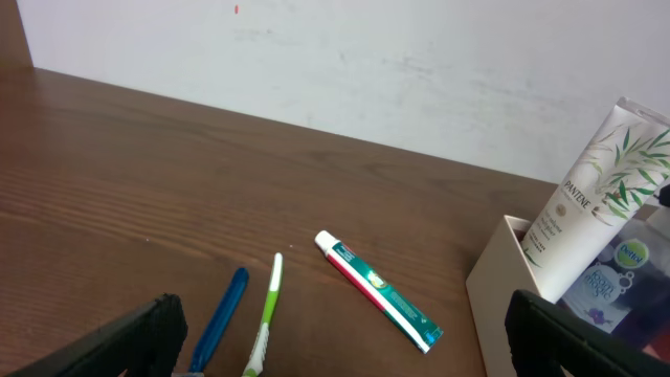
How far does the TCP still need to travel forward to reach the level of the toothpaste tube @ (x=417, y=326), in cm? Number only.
13.6
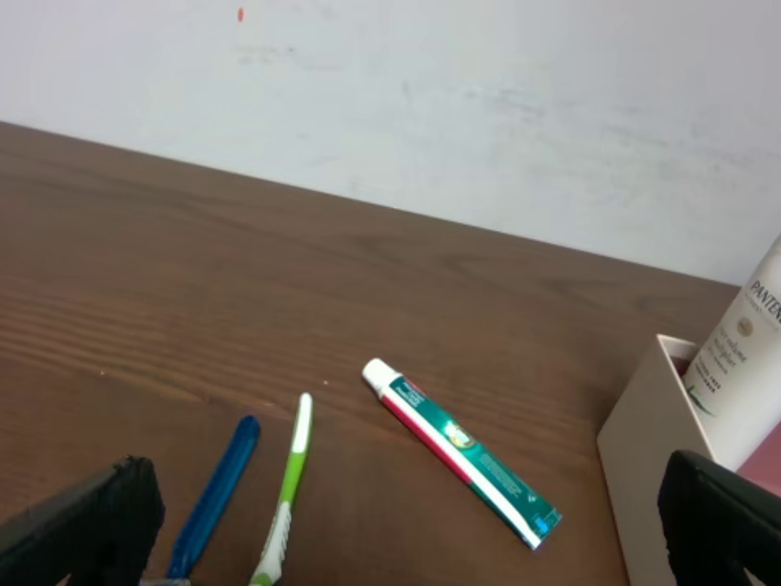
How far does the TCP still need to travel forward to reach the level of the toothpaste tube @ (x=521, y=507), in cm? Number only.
13.6
